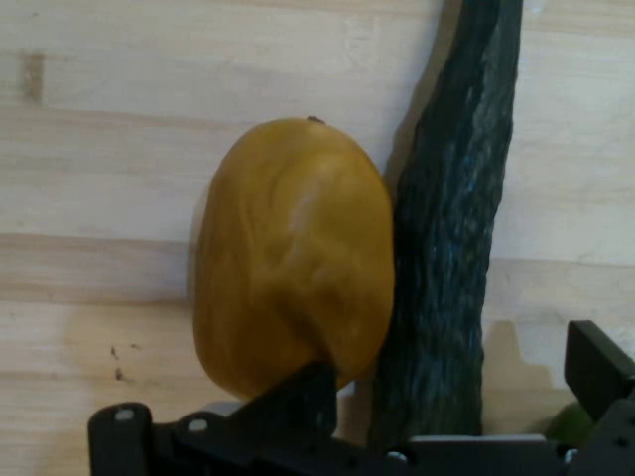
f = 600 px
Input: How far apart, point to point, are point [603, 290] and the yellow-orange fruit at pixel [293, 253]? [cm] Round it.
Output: I'd say 14 centimetres.
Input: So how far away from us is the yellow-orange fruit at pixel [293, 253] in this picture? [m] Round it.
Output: Roughly 0.16 metres from the viewpoint.
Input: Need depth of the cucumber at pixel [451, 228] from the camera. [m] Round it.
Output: It's roughly 0.20 metres from the lens.
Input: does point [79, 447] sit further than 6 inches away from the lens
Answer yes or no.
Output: Yes.
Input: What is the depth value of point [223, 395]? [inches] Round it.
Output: The depth is 8 inches.
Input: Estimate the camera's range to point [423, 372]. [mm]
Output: I'd estimate 188 millimetres.
